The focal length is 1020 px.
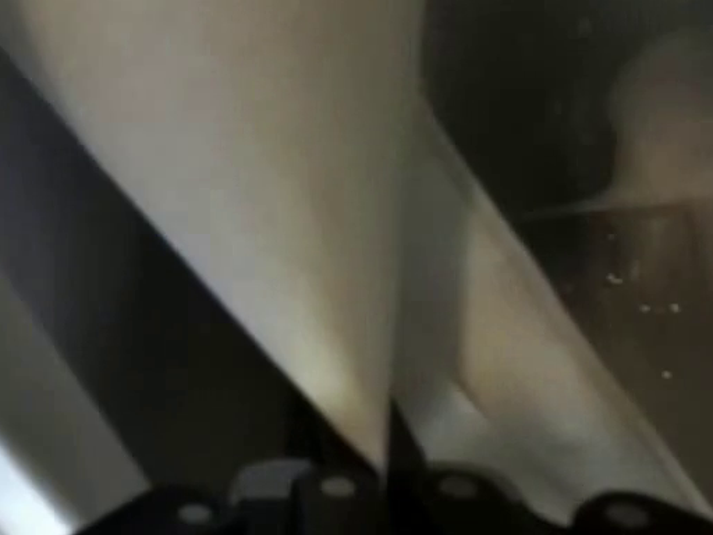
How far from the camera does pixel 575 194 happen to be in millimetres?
307

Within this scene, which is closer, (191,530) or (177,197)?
(191,530)

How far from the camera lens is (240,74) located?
0.130m

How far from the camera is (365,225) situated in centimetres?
14.0

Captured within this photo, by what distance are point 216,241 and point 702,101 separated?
18.6cm

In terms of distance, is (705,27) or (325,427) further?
(705,27)

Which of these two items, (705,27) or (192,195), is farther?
(705,27)

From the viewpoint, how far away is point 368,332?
5.67 inches

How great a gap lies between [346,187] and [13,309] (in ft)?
0.153

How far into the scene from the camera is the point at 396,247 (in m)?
0.144

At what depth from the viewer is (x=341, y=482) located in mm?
129

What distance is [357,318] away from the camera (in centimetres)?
14.3

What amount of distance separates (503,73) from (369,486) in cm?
17.0

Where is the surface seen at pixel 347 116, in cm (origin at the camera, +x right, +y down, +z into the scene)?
(-0.2, -1.9, 13.5)

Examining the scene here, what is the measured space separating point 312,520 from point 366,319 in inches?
1.31

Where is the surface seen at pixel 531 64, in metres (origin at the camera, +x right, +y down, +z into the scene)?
(0.042, -0.051, 0.277)

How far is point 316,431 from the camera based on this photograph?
14.8cm

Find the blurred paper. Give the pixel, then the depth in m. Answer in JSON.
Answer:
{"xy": [248, 98], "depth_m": 0.131}
